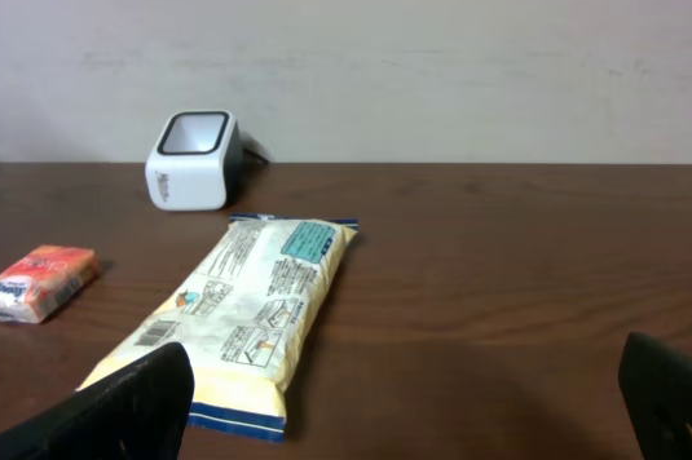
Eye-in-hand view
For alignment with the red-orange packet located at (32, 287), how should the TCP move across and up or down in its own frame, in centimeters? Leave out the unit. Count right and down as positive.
[-29.0, 10.9]
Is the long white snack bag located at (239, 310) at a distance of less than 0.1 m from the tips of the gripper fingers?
nope
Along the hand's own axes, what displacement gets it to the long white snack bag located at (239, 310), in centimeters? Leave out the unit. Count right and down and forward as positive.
[-11.3, 10.5, 17.0]
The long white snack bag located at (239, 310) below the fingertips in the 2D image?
nope
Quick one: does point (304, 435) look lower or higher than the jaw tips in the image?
lower
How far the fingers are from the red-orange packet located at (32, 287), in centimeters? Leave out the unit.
37.1
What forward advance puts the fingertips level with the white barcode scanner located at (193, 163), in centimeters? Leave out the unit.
37.8
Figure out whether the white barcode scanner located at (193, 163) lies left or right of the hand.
left
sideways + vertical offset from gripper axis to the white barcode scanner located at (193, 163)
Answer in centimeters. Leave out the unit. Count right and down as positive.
[-23.1, 5.9]
